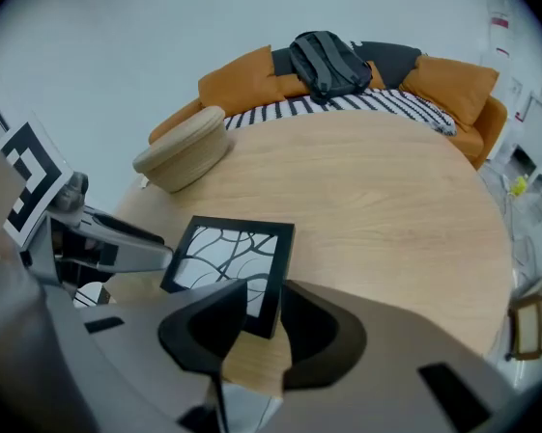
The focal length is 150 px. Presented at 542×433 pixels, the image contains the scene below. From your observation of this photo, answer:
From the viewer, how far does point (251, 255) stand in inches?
5.93

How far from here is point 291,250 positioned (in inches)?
5.76

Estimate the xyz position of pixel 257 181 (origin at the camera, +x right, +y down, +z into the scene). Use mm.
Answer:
(-21, -55, 224)

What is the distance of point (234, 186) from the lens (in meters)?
0.233

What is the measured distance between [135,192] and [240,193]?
42.6 cm

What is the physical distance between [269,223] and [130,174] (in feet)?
4.607

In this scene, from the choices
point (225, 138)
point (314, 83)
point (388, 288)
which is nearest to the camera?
point (388, 288)

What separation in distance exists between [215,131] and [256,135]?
0.365 feet

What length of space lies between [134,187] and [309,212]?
1.929ft

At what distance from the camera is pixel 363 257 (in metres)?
0.127

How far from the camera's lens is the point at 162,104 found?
82.1cm

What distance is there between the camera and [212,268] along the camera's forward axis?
153mm

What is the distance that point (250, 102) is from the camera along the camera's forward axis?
641 mm

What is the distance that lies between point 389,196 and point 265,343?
0.210 meters

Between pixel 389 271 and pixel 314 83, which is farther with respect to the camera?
pixel 314 83

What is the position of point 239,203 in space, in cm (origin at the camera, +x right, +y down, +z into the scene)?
(-4.7, -1.8, 20.8)

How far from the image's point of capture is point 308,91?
1.961ft

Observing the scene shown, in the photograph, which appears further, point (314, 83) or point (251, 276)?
point (314, 83)

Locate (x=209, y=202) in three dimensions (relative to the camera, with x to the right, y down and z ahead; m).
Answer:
(-0.103, -0.024, 0.230)

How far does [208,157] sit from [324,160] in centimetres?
22.1

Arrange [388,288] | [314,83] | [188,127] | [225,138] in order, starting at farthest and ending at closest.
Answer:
[314,83] > [225,138] > [188,127] > [388,288]

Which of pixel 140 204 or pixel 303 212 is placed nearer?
pixel 303 212

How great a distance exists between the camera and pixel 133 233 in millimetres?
136
